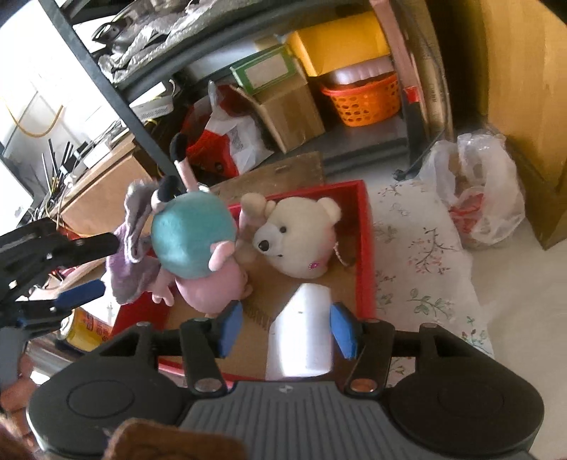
Question: The white teddy bear: how wide?
Answer: About 7.4 centimetres

Question: checking depth order, the white teddy bear or the box near 286,107 nearer the camera?
Answer: The white teddy bear

